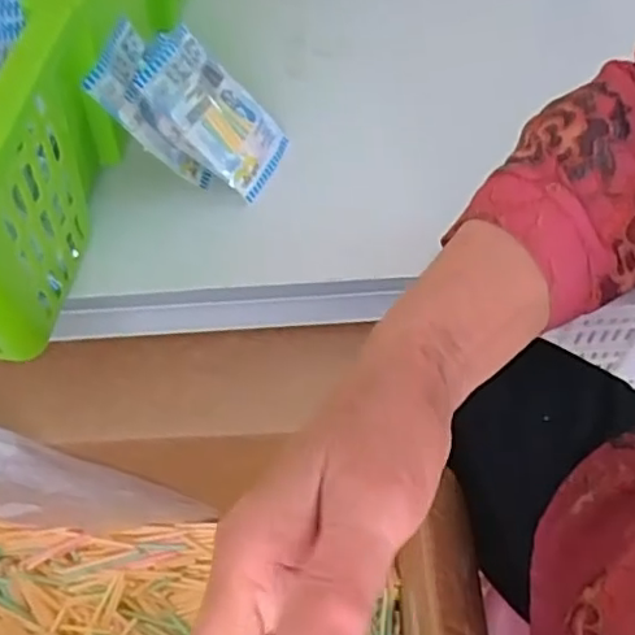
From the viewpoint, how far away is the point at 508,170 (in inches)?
12.60

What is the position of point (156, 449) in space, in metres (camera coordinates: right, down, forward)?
(-0.110, 0.091, 0.508)

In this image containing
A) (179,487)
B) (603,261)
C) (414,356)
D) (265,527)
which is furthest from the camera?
(179,487)

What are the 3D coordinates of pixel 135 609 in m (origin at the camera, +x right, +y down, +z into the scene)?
(-0.151, 0.243, 0.619)

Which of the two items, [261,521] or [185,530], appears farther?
[185,530]

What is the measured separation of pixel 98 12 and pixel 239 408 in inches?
10.10

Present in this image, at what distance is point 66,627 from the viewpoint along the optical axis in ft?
2.00

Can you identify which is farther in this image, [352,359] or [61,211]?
[352,359]

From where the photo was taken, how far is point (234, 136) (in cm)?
48.8

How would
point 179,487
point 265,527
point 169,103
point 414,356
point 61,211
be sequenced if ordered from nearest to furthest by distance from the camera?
point 265,527 < point 414,356 < point 61,211 < point 169,103 < point 179,487

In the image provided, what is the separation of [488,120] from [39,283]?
1.13 m

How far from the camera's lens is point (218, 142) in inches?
18.96

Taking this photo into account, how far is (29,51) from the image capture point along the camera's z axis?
353 mm

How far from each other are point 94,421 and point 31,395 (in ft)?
0.14

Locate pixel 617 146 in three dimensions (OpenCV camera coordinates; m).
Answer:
(0.130, -0.074, 0.317)

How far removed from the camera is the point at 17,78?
351 mm

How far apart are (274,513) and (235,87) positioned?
1.185 feet

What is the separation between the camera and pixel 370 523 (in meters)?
0.20

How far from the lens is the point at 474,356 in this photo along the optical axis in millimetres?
268

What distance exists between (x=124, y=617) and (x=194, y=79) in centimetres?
42.9

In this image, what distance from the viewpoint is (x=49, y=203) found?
1.336 ft
